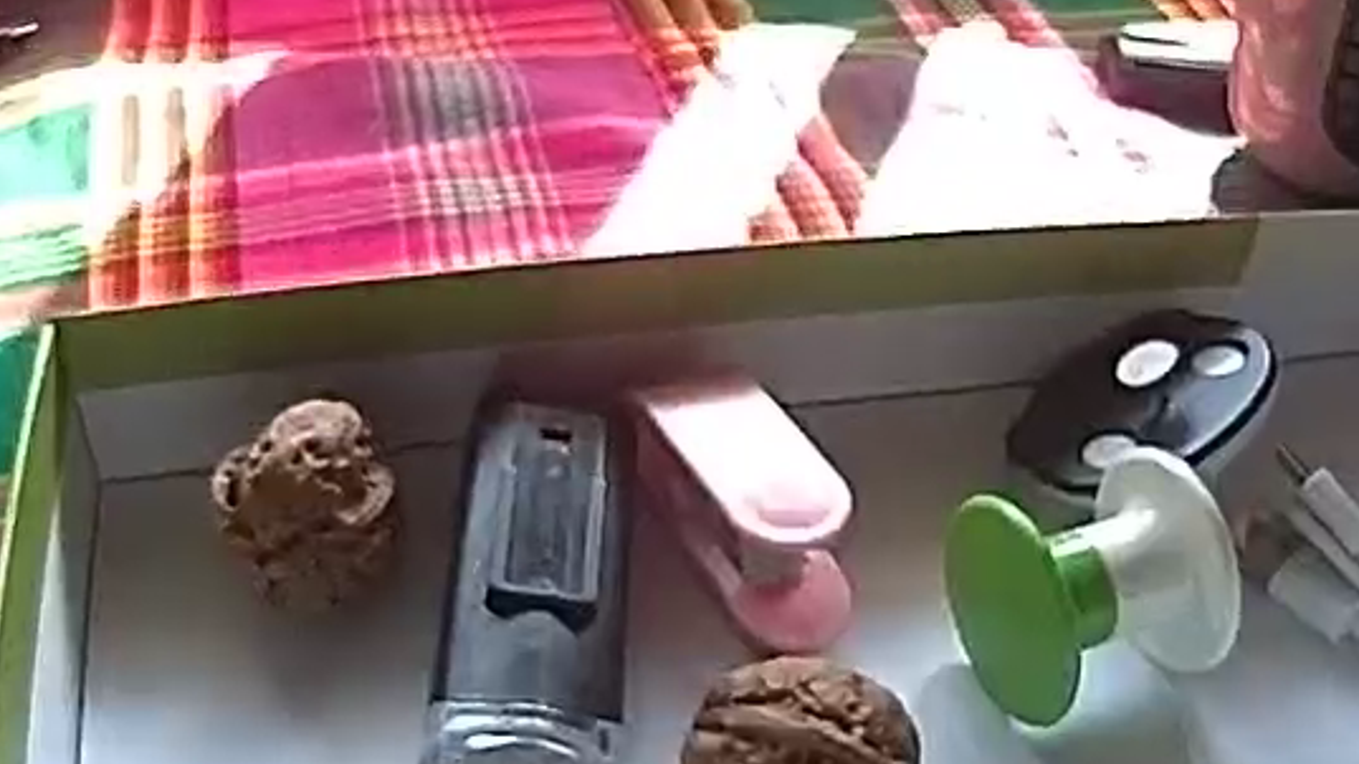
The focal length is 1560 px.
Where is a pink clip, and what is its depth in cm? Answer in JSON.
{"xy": [747, 481], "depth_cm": 22.0}
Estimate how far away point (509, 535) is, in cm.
20.9
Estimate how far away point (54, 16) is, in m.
0.338
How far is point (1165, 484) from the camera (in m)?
0.222
